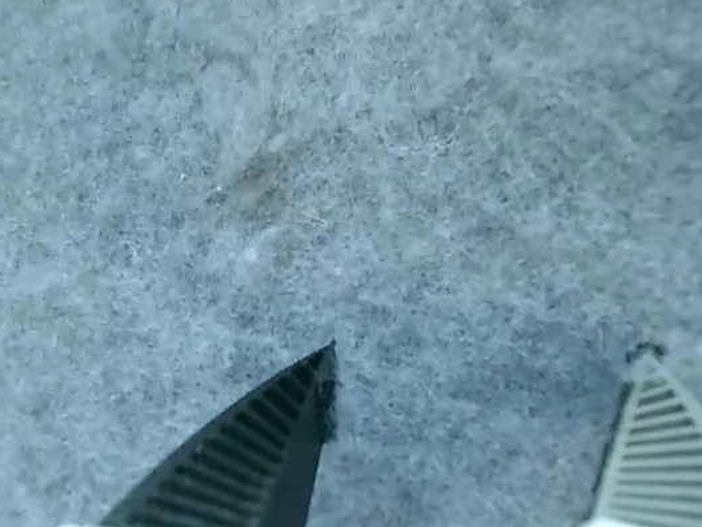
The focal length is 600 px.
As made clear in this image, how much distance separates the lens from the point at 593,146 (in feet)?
0.40

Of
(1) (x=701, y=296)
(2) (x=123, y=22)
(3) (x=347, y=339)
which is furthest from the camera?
(2) (x=123, y=22)

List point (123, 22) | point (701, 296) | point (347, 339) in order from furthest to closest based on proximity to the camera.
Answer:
point (123, 22), point (347, 339), point (701, 296)

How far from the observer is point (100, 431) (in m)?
0.16

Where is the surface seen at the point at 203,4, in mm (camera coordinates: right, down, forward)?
(-37, -65, 153)

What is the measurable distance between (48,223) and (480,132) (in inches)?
4.59

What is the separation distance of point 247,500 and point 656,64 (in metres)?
0.11

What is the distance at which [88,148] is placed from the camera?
0.531 ft

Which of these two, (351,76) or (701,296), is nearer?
(701,296)

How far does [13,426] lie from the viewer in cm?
16.6

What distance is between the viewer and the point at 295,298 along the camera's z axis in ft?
0.46

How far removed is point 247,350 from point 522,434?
2.56 inches

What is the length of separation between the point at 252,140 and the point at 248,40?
25mm

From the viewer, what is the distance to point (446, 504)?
0.420 feet

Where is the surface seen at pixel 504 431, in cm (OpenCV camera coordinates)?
(3.2, 3.5, 12.5)

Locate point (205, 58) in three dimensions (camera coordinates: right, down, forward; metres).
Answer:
(-0.036, -0.051, 0.152)

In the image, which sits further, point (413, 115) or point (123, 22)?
point (123, 22)

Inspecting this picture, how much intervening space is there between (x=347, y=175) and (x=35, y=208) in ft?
0.30

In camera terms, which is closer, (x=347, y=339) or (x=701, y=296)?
(x=701, y=296)

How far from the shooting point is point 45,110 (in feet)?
0.55

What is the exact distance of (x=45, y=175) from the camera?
166mm

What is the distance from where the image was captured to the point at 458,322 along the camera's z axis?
0.423 ft

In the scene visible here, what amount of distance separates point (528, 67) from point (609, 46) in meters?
0.02
